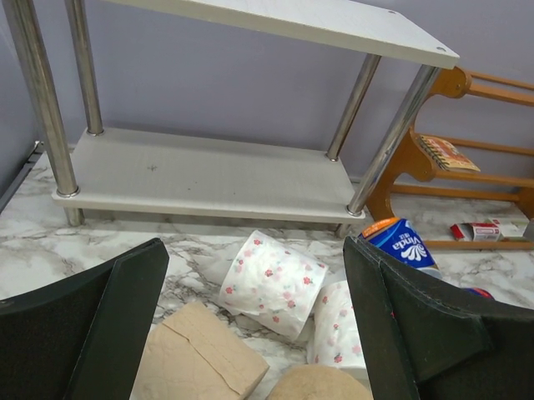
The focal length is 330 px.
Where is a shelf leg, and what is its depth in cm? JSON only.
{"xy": [21, 16], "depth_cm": 31.6}
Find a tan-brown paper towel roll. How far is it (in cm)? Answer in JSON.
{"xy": [310, 382], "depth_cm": 31.5}
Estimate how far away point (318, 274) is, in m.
0.42
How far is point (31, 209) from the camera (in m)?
0.52
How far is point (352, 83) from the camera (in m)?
0.62
